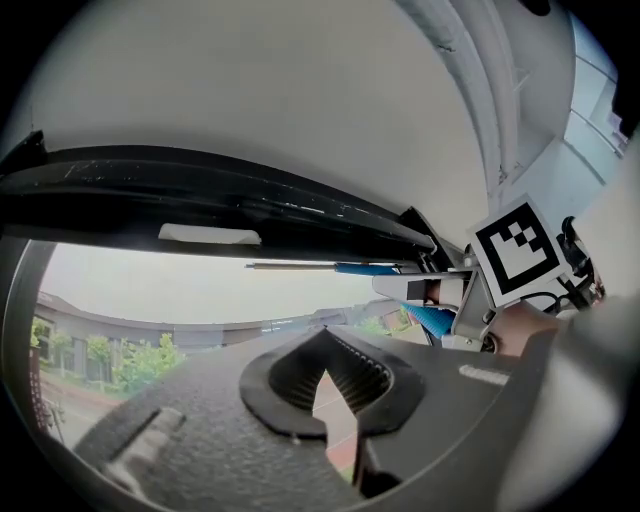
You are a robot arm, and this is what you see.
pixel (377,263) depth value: 21 centimetres.
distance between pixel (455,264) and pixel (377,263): 27 centimetres.
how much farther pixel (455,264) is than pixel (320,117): 14 centimetres.
